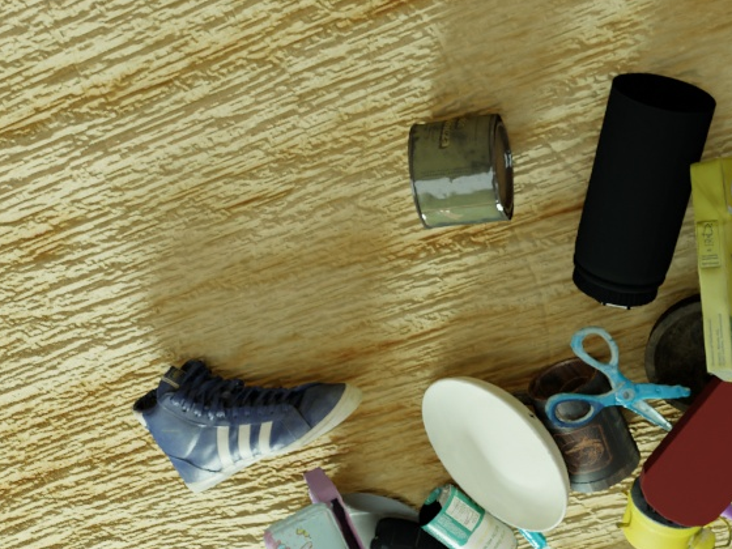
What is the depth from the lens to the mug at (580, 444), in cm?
116.1
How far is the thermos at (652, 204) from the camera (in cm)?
101.9
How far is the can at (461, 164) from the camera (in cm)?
101.7
